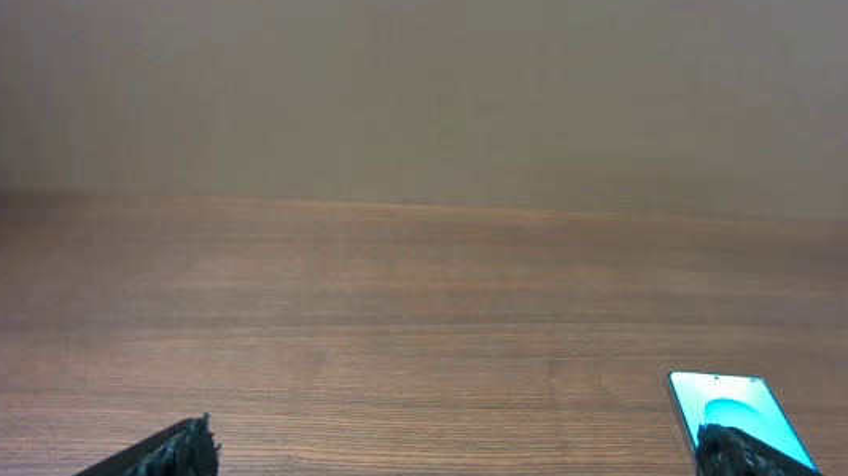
- distance from camera to the phone at <726, 400>: 35.0 cm.
- the phone at <726, 400> L/R: Right.
